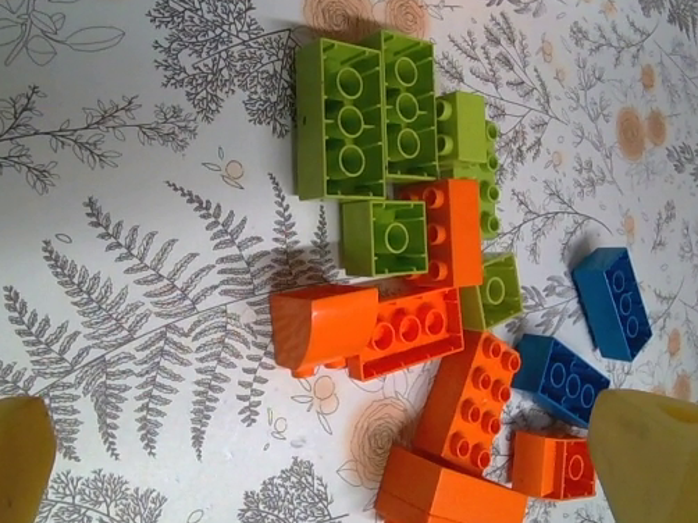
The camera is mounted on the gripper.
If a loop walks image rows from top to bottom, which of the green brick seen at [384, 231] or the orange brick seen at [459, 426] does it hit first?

The green brick.

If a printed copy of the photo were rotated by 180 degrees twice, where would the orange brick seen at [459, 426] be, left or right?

Right.

